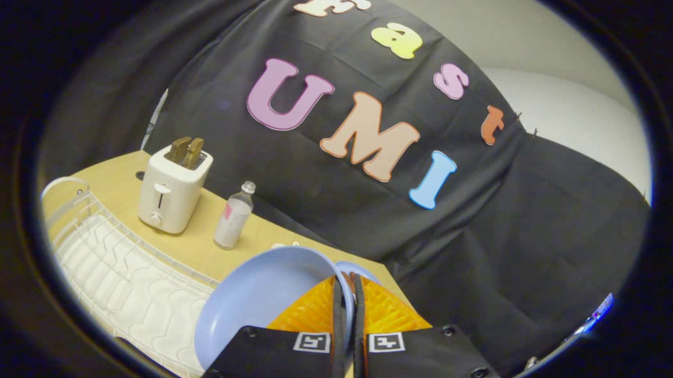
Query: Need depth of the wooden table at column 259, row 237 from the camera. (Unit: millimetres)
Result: 595 mm, roughly.
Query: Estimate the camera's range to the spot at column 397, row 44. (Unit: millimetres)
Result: 690 mm from the camera.
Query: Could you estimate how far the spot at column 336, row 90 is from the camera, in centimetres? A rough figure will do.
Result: Estimated at 72 cm.
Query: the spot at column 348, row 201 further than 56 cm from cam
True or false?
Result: true
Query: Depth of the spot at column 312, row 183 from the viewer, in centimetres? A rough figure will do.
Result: Its depth is about 81 cm.
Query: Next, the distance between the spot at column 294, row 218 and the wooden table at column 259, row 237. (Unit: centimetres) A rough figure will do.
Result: The distance is about 25 cm.
